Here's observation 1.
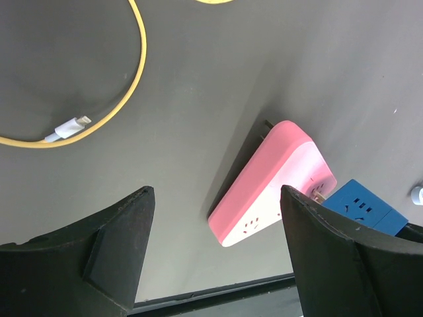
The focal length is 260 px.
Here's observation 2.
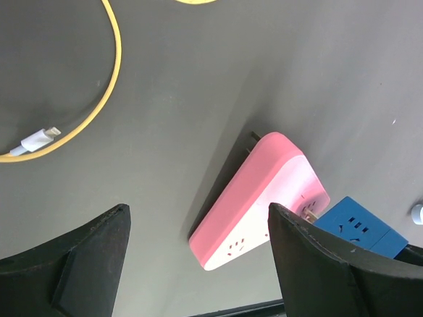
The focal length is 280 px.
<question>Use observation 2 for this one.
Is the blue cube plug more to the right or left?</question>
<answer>right</answer>
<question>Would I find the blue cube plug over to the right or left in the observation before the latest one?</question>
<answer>right</answer>
